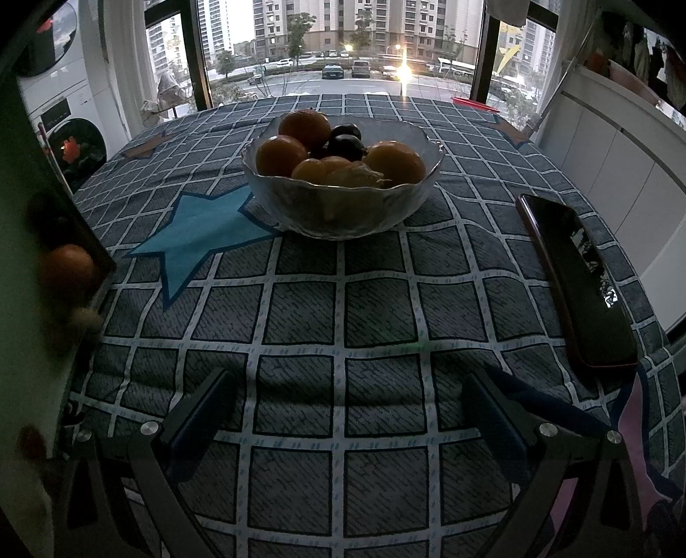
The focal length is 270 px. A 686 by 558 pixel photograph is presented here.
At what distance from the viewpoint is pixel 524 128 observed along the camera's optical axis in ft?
3.889

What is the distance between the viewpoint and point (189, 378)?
0.109 meters

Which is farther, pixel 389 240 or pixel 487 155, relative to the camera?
pixel 487 155

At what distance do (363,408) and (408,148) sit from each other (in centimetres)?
13.3

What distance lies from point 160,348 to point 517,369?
0.601ft

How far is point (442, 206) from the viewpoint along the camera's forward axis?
174 mm

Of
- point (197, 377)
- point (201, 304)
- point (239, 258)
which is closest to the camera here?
point (197, 377)

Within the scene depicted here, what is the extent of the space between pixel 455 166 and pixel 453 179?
29 millimetres

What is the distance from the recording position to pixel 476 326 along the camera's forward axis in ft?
0.404

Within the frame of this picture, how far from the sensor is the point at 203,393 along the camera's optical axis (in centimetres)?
8.3

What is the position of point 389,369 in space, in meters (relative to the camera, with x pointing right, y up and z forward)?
(0.020, -0.039, 0.113)

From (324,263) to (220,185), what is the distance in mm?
139

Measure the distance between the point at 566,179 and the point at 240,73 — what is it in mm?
2002

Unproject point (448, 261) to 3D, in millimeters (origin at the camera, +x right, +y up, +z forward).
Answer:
(62, 11, 151)

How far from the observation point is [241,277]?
147mm

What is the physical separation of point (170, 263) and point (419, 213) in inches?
6.80

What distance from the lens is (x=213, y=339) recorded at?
0.403ft

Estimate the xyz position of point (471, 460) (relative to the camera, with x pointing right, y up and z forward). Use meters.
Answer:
(0.054, -0.075, 0.085)

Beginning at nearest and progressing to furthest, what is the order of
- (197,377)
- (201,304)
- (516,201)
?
(197,377) → (201,304) → (516,201)

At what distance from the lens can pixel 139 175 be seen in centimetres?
25.9

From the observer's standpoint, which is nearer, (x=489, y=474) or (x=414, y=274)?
(x=489, y=474)

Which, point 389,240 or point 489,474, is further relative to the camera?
point 389,240

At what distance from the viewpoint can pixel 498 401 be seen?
76 millimetres
